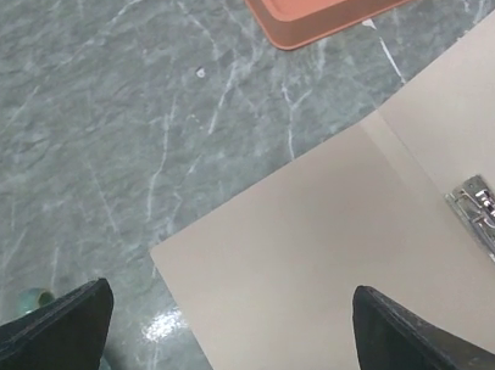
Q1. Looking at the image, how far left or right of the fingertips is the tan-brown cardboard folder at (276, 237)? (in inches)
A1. 1.1 to the right

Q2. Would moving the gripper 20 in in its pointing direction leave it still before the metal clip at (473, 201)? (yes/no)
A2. No.

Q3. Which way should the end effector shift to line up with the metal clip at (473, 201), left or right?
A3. right

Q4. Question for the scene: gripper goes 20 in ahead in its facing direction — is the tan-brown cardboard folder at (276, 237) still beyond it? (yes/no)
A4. No.

